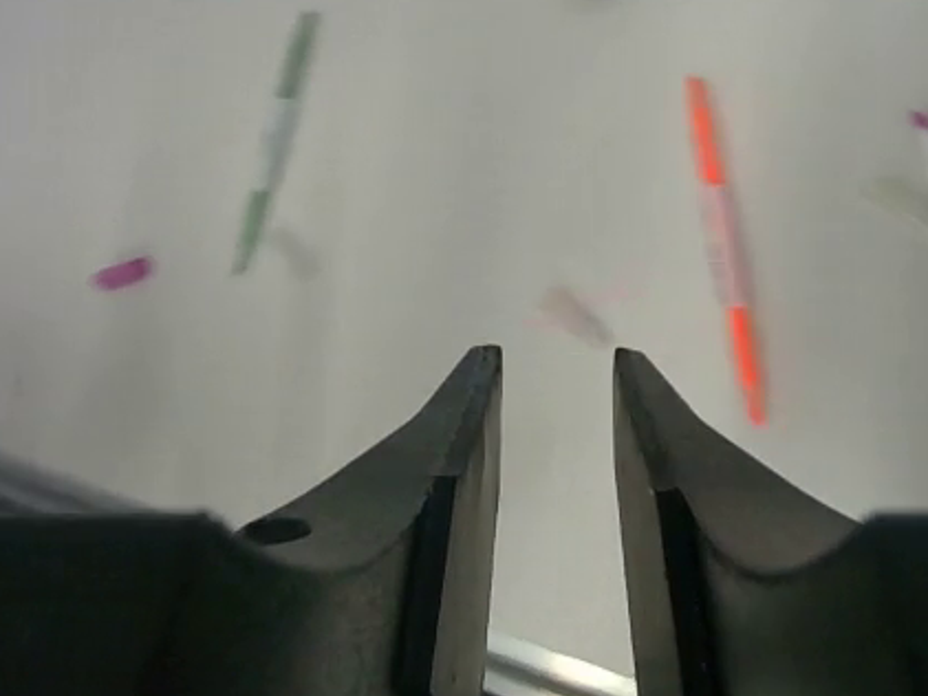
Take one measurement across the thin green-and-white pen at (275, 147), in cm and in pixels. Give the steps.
Real size ~ 13.7 cm
Opposite edges: (243, 271), (311, 11)
Size in pixels = sqrt((311 - 243)**2 + (271 - 11)**2) = 269 px
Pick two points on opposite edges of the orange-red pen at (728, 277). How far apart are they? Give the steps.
Real size ~ 13.7 cm
Opposite edges: (693, 79), (755, 423)
Size in pixels = sqrt((755 - 693)**2 + (423 - 79)**2) = 350 px
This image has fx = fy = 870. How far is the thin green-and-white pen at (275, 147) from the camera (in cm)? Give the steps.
Depth = focal length * real size / size in pixels = 870 * 13.7 / 269 = 44.3 cm
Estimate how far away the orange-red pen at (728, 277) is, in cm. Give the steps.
Depth = focal length * real size / size in pixels = 870 * 13.7 / 350 = 34.1 cm
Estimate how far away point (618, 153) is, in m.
0.359
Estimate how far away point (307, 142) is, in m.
0.431
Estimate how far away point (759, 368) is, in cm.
32.7
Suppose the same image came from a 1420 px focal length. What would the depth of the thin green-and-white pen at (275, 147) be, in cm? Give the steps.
Depth = focal length * real size / size in pixels = 1420 * 13.7 / 269 = 72.3 cm
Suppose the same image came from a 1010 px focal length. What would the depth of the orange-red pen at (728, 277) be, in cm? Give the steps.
Depth = focal length * real size / size in pixels = 1010 * 13.7 / 350 = 39.5 cm
